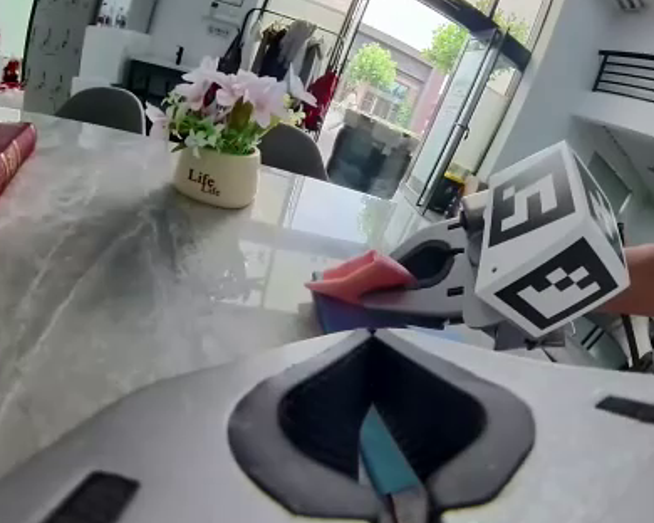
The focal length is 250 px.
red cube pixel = Not in the image
the cream flower pot at x=217, y=176 / the spot at x=322, y=74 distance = 271.8 cm
the cube distance from viewpoint = 8.6 cm
